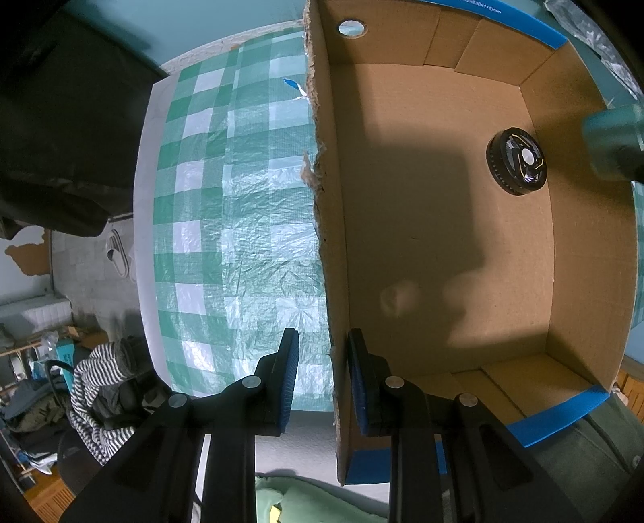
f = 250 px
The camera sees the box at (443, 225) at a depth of 180 mm.
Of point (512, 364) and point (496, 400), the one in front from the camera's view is point (496, 400).
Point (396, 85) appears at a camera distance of 171 mm.
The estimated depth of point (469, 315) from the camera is 184 mm.
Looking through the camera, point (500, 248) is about 175 mm away.
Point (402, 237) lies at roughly 185 mm from the camera.
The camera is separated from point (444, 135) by 172 mm.
